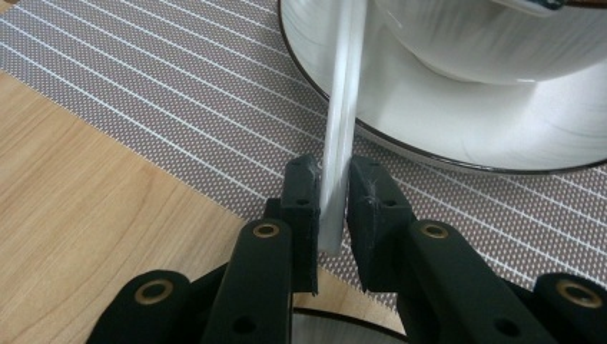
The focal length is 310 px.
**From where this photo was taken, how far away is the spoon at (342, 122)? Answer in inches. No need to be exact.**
4

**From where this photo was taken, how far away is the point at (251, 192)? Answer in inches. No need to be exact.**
5

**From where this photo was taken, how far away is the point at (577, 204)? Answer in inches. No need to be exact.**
5

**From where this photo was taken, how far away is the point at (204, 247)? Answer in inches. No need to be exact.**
5

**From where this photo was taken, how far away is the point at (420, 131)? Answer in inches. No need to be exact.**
5

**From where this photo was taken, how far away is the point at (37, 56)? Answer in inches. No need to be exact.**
7

